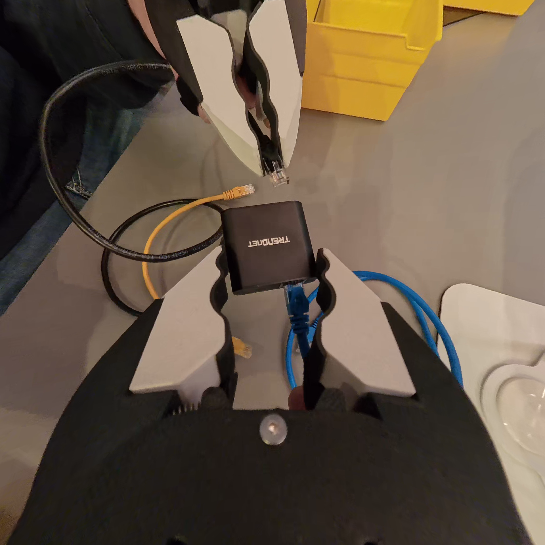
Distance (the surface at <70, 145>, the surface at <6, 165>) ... 3.2 in
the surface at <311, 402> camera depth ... 4.2 in
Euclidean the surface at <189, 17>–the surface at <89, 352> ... 11.4 in
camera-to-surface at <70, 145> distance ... 12.9 in
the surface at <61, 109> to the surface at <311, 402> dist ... 17.6 in
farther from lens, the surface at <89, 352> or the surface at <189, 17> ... the surface at <89, 352>
